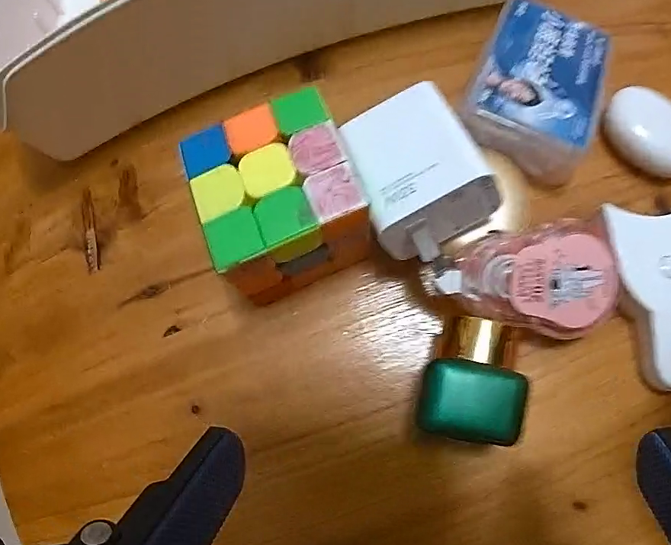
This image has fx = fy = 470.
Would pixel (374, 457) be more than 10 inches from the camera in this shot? no
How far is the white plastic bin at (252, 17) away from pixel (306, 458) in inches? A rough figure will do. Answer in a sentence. In the real scene, the white plastic bin at (252, 17) and pixel (306, 458) are separated by 7 inches, point to point.
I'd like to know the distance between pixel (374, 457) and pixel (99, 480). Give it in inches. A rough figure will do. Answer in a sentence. The direct distance between pixel (374, 457) and pixel (99, 480) works out to 5 inches.
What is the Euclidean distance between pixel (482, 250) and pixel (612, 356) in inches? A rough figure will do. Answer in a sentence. Measured point to point, pixel (482, 250) and pixel (612, 356) are 3 inches apart.
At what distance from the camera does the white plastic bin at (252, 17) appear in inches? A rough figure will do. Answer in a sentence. In camera coordinates, the white plastic bin at (252, 17) has a depth of 7 inches.
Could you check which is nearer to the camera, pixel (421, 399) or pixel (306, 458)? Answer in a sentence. Between pixel (421, 399) and pixel (306, 458), the one that comes first in depth is pixel (421, 399).
